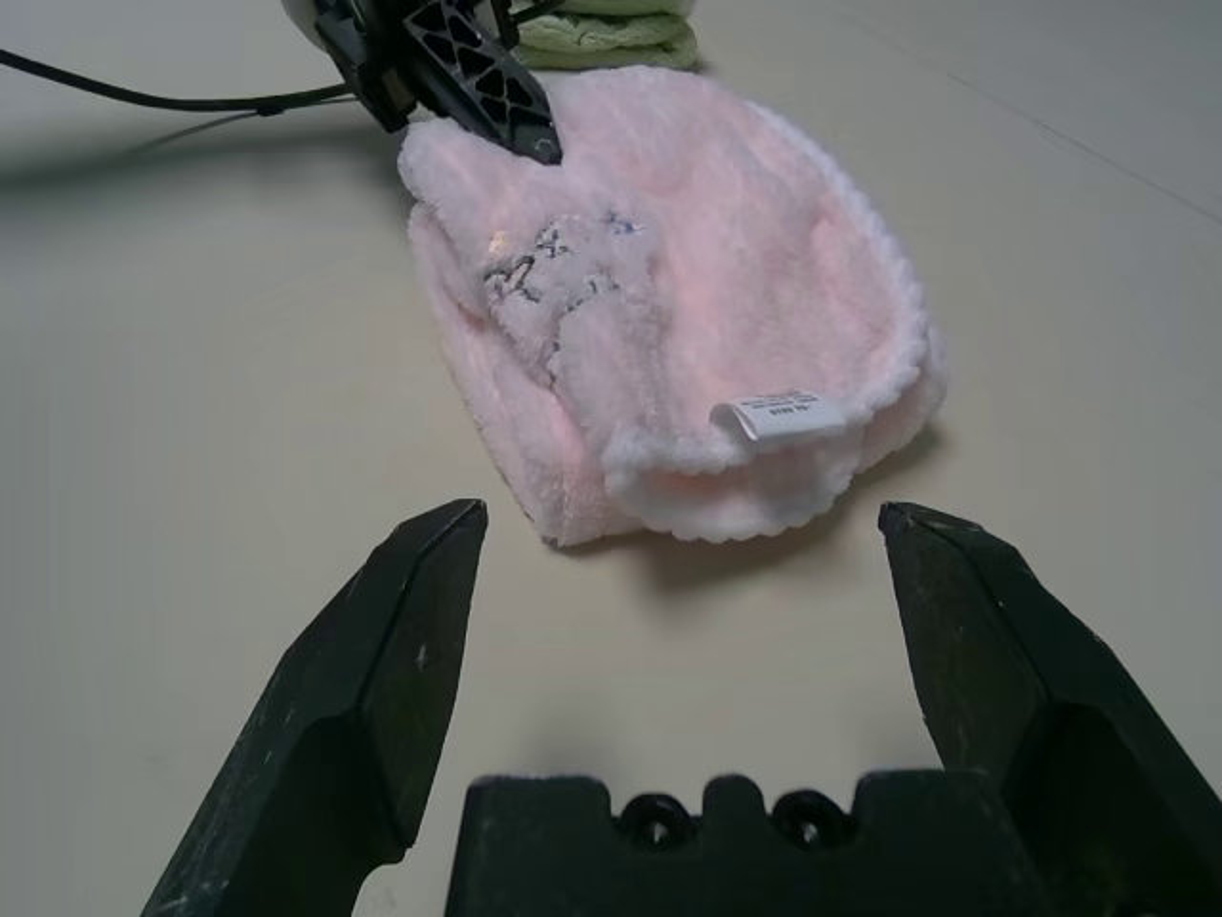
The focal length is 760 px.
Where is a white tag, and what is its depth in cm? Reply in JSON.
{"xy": [791, 415], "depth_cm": 19.6}
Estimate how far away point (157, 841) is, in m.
0.15
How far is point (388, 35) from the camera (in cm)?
26.4
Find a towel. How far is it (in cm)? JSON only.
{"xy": [690, 339], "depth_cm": 21.7}
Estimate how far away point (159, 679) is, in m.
0.17
